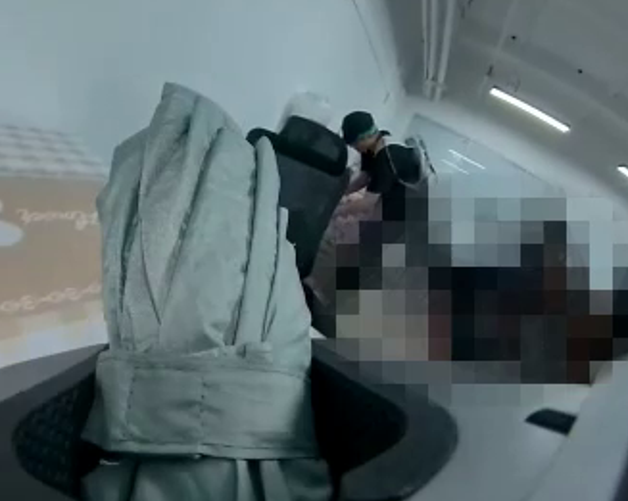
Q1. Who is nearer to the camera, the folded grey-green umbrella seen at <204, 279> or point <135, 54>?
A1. folded grey-green umbrella seen at <204, 279>

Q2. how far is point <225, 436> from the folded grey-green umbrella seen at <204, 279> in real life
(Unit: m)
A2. 0.047

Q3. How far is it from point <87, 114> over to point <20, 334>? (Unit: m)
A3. 0.853

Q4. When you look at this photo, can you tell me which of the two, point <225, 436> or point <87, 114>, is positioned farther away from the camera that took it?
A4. point <87, 114>

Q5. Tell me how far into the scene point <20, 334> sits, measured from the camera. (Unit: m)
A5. 0.172

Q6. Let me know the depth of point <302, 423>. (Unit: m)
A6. 0.089

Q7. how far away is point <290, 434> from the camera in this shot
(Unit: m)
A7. 0.084

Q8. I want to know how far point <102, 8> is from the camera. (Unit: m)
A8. 0.505

